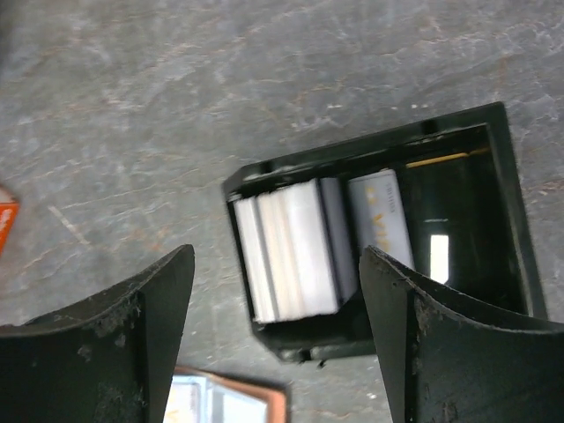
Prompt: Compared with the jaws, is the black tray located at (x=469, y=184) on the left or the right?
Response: right

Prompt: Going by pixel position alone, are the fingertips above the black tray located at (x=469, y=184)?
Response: no

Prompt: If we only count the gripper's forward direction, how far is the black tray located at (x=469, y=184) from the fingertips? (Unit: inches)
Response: 2.5 in

